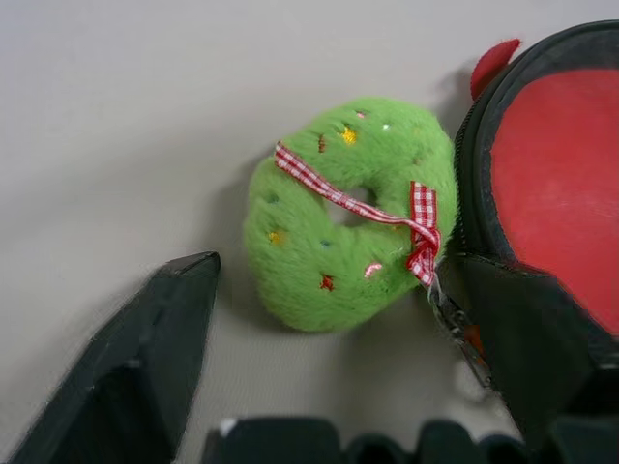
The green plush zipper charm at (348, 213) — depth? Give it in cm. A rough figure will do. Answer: 10 cm
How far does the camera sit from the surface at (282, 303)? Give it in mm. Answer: 91 mm
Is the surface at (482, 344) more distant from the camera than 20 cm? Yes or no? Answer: No
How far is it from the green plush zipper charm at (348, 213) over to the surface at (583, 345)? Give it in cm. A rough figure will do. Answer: 6 cm
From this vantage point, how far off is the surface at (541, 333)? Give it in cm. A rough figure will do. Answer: 7 cm
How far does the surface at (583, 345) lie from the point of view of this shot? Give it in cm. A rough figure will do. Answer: 6 cm
